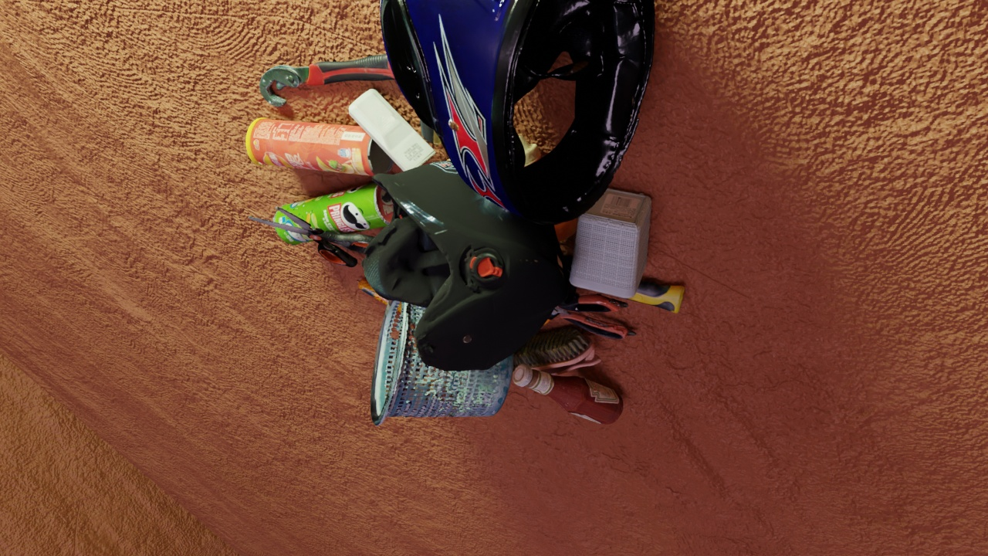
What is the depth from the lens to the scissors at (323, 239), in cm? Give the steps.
Edge pixels: (249, 216), (363, 253)
Actual size across the view ~ 18.5 cm
Apparent size = sqrt((363 - 249)**2 + (253 - 216)**2) = 120 px
Focal length ~ 710 px
Depth = focal length * actual size / apparent size = 710 * 18.5 / 120 = 109.5 cm
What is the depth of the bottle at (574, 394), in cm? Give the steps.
Edge pixels: (513, 371), (622, 412)
Actual size across the view ~ 18.6 cm
Apparent size = sqrt((622 - 513)**2 + (412 - 371)**2) = 116 px
Depth = focal length * actual size / apparent size = 710 * 18.6 / 116 = 113.8 cm
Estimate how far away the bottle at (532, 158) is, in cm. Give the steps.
Edge pixels: (519, 134), (566, 242)
Actual size across the view ~ 15.5 cm
Apparent size = sqrt((566 - 519)**2 + (242 - 134)**2) = 118 px
Depth = focal length * actual size / apparent size = 710 * 15.5 / 118 = 93.3 cm
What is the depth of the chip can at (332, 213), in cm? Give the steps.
Edge pixels: (274, 229), (392, 205)
Actual size across the view ~ 18.8 cm
Apparent size = sqrt((392 - 274)**2 + (229 - 205)**2) = 120 px
Depth = focal length * actual size / apparent size = 710 * 18.8 / 120 = 111.2 cm
